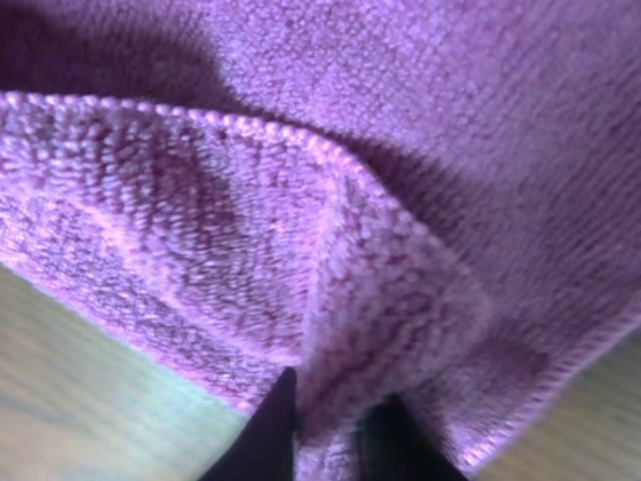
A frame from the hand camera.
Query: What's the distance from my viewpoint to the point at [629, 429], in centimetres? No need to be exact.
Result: 10 centimetres
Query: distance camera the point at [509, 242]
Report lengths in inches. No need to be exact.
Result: 3 inches
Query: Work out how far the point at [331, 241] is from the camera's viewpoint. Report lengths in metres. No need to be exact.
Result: 0.09 metres
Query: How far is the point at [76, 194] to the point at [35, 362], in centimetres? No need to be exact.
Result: 9 centimetres
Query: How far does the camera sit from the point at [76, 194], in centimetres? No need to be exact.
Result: 9 centimetres
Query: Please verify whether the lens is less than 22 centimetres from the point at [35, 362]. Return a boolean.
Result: True
